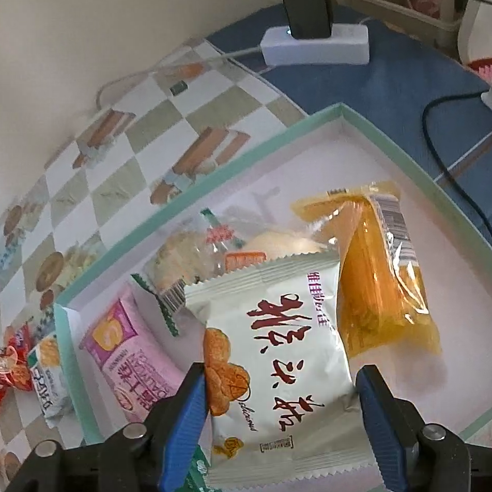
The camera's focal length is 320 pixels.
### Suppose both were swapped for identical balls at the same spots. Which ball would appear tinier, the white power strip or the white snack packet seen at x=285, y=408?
The white power strip

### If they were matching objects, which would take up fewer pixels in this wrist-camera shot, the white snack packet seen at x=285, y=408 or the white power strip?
The white power strip

